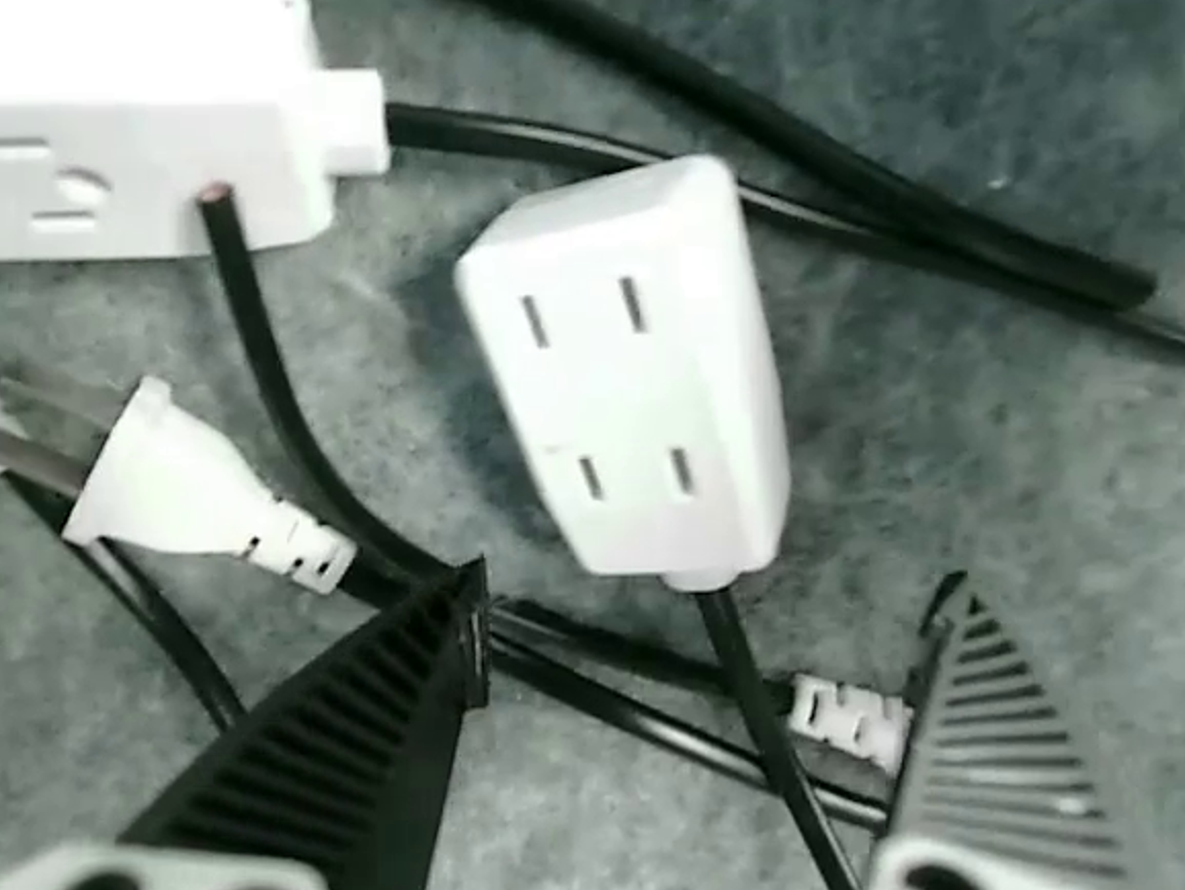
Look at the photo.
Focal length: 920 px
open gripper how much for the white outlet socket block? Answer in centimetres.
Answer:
3.6 cm
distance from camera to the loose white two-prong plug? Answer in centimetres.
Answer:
13.2 cm
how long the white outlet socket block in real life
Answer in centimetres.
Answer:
6.0 cm
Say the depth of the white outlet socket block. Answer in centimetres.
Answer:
10.8 cm
